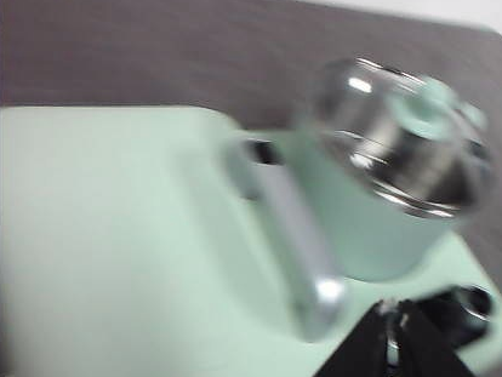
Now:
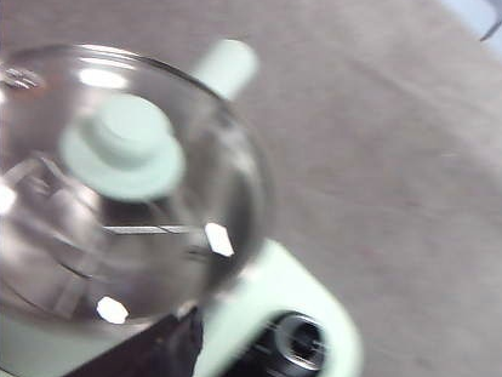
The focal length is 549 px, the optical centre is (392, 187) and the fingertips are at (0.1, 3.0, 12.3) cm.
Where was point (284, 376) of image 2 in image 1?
[457, 324]
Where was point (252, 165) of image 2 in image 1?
[484, 167]
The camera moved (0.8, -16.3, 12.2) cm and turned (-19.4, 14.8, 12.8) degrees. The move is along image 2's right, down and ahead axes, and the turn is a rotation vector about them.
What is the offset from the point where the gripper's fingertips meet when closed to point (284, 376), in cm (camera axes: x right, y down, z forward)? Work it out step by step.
Match in image 1: (457, 324)
Lens distortion: small
Without the rotation = (457, 324) rotated by (19.4, -14.8, -12.8) degrees = (322, 134)
Disparity in y = 134 - 376 = -242 px
Pixels from centre = 134 - 187 = -53 px
Depth = (focal length * move down - pixels from centre * move ahead) / disparity = (549 * (-16.3) - (-53) * 12.2) / (-242) = (-8948.7 - (-646.6)) / (-242) = -8302.1 / (-242) = 34.3 cm
Right of the camera = (x - centre x) * depth / focal length = (284 - 392) * 34.3 / 549 = -6.7 cm
Down from the camera = (y - centre y) * depth / focal length = (376 - 187) * 34.3 / 549 = 11.8 cm
Offset = (right, down, depth) - fingertips = (-6.7, 11.8, 34.3) - (0.1, 3.0, 12.3) = (-6.8, 8.8, 22.0) cm
Is that point where the fingertips would close? no
